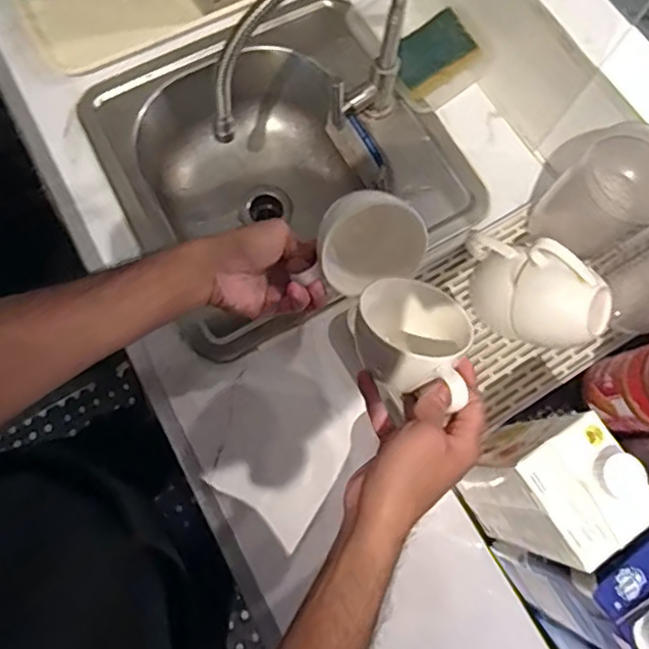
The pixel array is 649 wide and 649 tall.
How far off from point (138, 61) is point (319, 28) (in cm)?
22.6

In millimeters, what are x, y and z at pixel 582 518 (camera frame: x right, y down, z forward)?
(168, 122, 423)

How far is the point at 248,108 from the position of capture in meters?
0.794

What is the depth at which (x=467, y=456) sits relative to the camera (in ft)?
1.460

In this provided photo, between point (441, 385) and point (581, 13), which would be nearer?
point (441, 385)

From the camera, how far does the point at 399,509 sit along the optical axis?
0.422 metres

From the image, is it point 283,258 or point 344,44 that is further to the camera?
point 344,44

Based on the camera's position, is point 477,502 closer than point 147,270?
No

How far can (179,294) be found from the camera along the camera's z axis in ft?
1.570

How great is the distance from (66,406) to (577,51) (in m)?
1.184

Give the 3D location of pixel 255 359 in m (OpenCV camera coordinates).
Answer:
(-0.071, 0.031, 0.630)

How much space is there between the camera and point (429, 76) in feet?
2.197

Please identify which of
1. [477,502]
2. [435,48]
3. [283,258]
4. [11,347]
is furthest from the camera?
[435,48]

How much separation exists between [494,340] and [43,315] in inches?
16.95

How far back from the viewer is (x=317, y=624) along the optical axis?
15.88 inches

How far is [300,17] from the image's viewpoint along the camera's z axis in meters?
0.716

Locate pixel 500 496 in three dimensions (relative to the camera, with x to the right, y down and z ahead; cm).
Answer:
(16.0, 15.1, 58.5)

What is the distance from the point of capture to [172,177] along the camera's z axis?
0.781 meters

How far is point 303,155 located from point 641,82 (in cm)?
43.1

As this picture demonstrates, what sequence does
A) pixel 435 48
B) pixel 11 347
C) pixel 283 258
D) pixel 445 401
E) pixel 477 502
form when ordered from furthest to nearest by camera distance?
pixel 435 48
pixel 477 502
pixel 283 258
pixel 445 401
pixel 11 347

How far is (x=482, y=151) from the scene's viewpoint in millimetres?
691

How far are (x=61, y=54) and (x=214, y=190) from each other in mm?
248

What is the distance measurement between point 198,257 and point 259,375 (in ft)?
0.606
